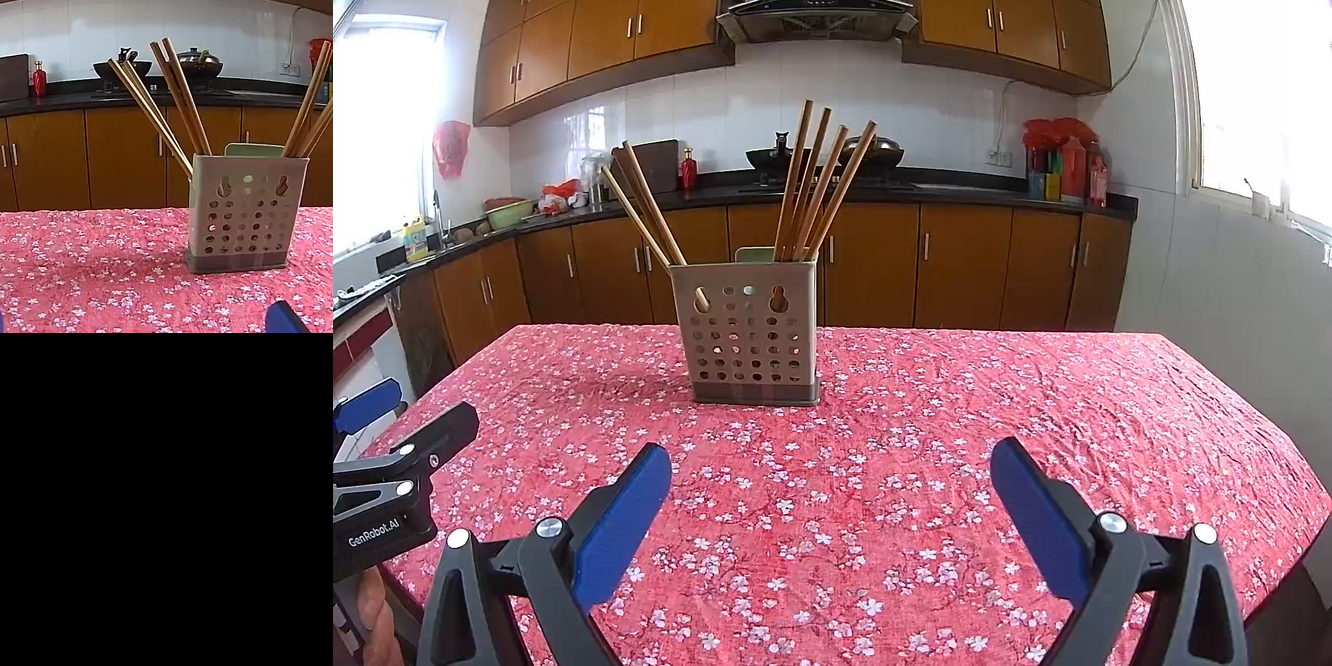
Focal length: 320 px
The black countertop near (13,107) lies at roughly 1.4 m from the camera.
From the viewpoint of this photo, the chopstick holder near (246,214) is 0.4 m away.
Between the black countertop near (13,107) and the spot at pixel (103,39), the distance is 0.8 m.
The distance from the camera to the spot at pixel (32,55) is 1.8 m.
